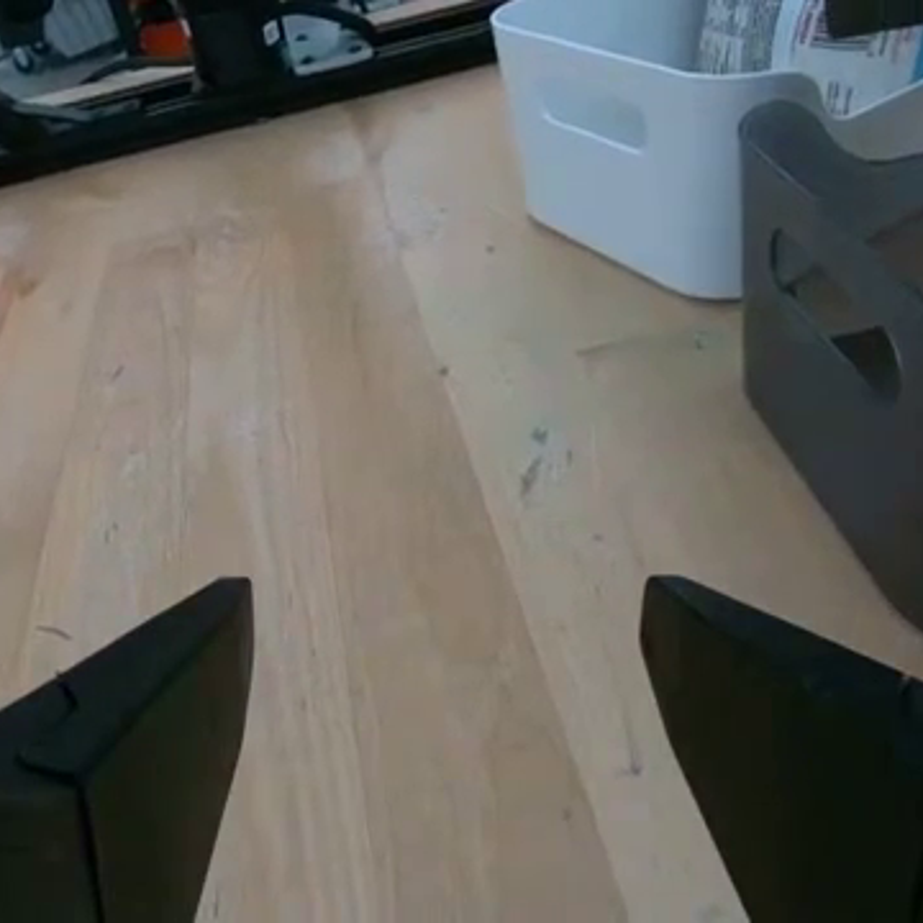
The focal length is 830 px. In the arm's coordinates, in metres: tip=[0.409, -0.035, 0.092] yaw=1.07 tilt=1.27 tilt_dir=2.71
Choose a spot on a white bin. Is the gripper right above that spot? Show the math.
White bin: at (626, 119)
Spot straight below the gripper: (511, 905)
Error right in the picture: about 0.074 m
Error up in the picture: about 0.216 m
Picture right, in the arm's axes = (cos(yaw), sin(yaw)) = (cos(1.07), sin(1.07)) = (0.480, 0.877)
Picture up, in the arm's axes = (-sin(yaw), cos(yaw)) = (-0.877, 0.480)
Move = error right * picture right + error up * picture up = 0.074 * (0.480, 0.877) + 0.216 * (-0.877, 0.480) = (-0.154, 0.169) m
New position = tip + move = (0.409, -0.035) + (-0.154, 0.169) = (0.255, 0.134) m
Length of the move = sqrt((-0.154)^2 + 0.169^2) = 0.229 m
Lined up (within 0.02 m)? 0.229 >= 0.02, so no
